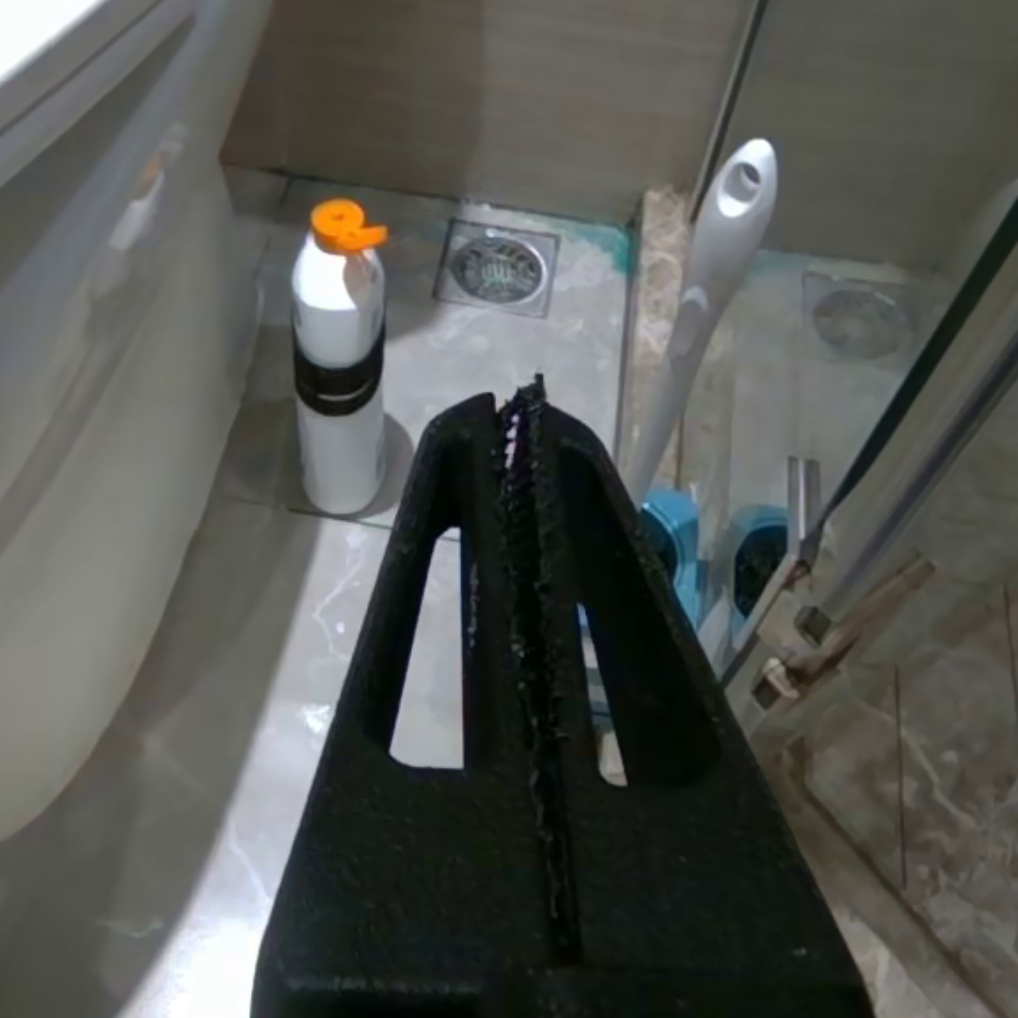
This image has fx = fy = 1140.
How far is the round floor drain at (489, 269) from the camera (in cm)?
94.6
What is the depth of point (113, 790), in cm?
70.8
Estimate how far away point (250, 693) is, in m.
0.74
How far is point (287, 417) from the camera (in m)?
0.85
